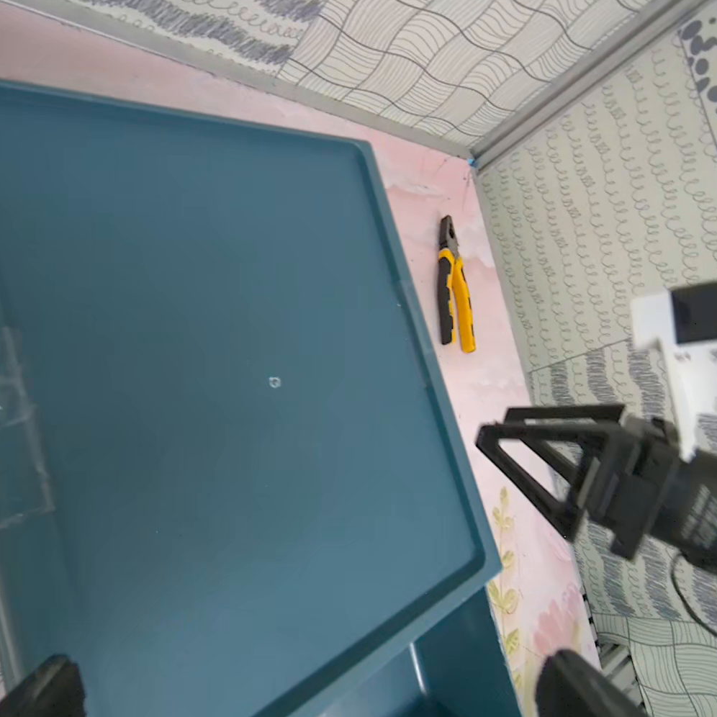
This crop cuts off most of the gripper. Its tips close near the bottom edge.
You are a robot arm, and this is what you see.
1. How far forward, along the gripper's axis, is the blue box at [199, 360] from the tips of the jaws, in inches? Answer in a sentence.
The remaining forward travel before the fingers are even with the blue box at [199, 360] is 3.5in.
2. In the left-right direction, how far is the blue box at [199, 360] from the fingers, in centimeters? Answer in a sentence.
The lateral move that lines the hand up with the blue box at [199, 360] is 3.8cm left.
